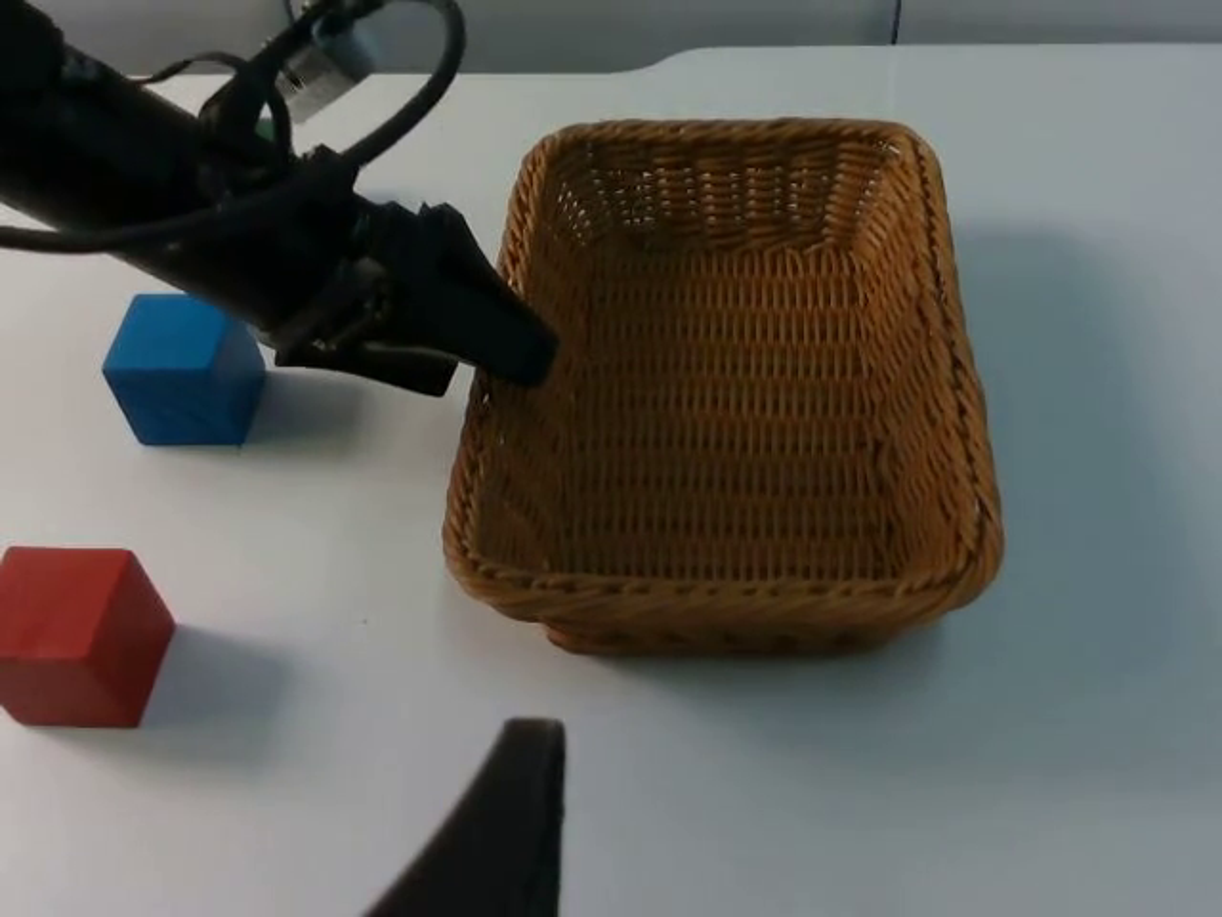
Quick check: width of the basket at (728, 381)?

Approx. 19.6 centimetres

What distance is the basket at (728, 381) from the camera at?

Approx. 54.5 centimetres

